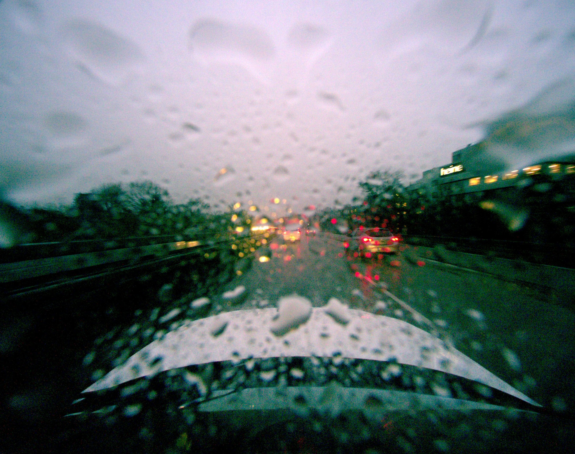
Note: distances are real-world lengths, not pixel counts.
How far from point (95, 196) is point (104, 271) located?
23104mm

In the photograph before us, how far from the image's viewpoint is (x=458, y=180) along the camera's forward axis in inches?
2199

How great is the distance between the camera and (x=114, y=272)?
3.86 metres

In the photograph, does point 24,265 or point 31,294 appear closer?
point 31,294

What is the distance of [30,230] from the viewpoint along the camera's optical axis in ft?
73.8

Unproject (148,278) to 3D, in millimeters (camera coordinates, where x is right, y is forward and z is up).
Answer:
(-2789, 4201, -1009)

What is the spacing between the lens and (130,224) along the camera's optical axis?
3431cm

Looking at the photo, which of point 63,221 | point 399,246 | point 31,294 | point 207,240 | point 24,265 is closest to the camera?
point 31,294

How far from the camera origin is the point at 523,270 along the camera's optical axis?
7012 mm

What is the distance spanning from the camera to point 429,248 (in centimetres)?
1406

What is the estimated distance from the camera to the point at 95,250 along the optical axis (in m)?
3.38

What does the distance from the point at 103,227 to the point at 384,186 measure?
32242mm

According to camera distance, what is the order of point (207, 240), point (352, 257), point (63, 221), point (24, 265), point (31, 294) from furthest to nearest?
point (63, 221) > point (352, 257) > point (207, 240) > point (24, 265) > point (31, 294)

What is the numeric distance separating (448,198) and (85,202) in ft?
180

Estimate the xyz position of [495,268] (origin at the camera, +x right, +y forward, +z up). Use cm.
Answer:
(698, 735, -145)

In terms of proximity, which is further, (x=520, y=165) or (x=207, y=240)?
(x=520, y=165)

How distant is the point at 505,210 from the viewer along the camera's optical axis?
34293mm

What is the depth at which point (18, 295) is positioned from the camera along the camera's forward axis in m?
2.50

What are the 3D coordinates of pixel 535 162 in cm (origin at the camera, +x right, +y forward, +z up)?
(4566, 4021, 1175)

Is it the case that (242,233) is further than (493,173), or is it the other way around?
(493,173)

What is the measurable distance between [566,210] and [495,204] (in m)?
10.5

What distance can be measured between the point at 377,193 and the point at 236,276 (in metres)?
25.7

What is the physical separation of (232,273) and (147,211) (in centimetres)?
6526
